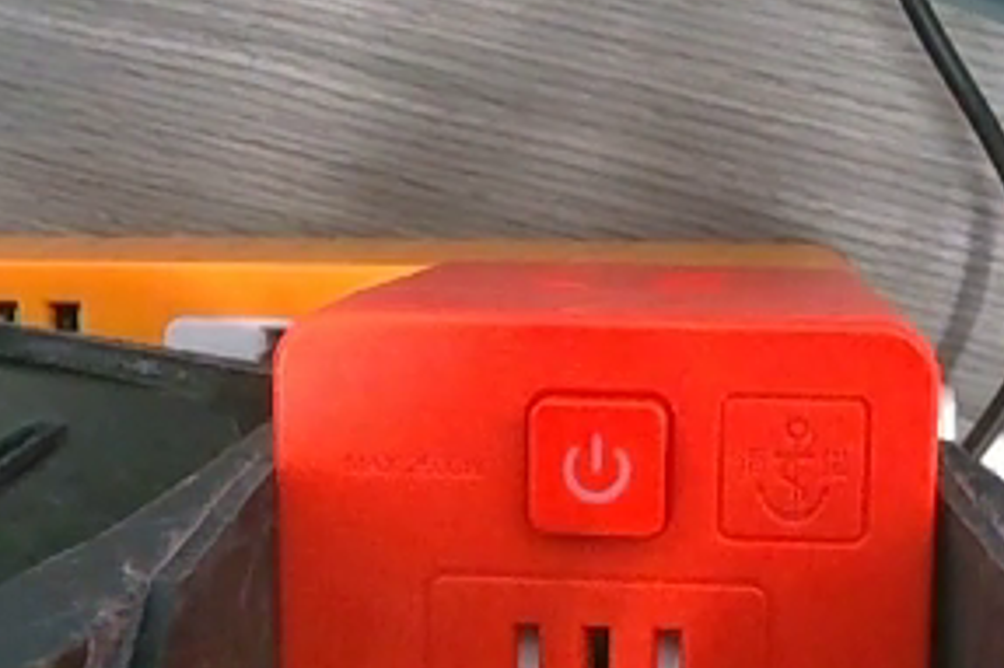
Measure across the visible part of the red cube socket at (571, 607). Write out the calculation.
True size: about 5.7 cm
Edge pixels: (281, 603), (928, 613)
Size in the image = sqrt((928 - 281)^2 + (613 - 603)^2) = 647 px
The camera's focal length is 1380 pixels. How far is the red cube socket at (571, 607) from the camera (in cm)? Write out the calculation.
Distance from the camera = focal length * true size / size in the image = 1380 * 5.7 / 647 = 12.2 cm
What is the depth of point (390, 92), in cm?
21.2
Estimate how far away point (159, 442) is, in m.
0.164
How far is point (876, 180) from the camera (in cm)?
20.5
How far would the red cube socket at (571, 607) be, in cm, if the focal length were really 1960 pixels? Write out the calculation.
Distance from the camera = focal length * true size / size in the image = 1960 * 5.7 / 647 = 17.3 cm
